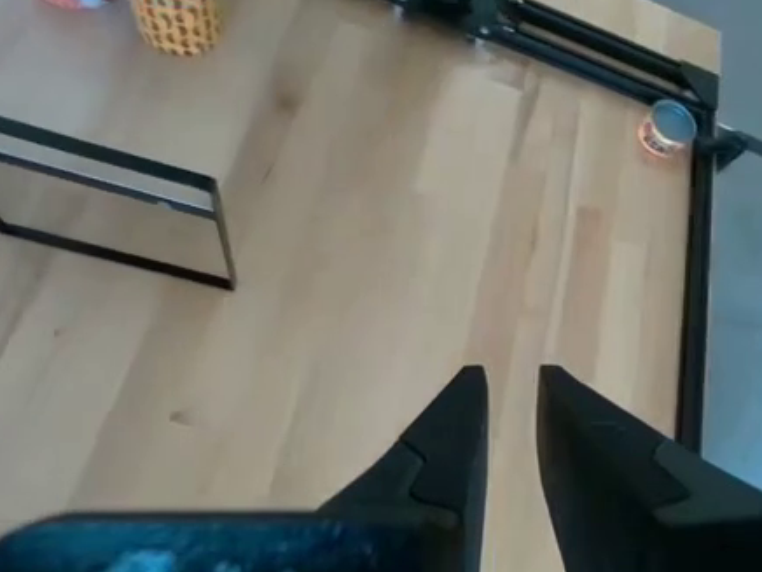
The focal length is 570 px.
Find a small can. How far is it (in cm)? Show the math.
Pixel: (666, 132)
Edge pixels: (650, 113), (685, 147)
Span in the image = sqrt((685 - 650)**2 + (147 - 113)**2) = 49 px
Actual span ~ 6.1 cm
Depth = focal length * actual span / span in the image = 570 * 6.1 / 49 = 71.0 cm
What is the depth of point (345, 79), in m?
0.64
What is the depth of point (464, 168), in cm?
64.0
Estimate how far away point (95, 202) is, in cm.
51.8
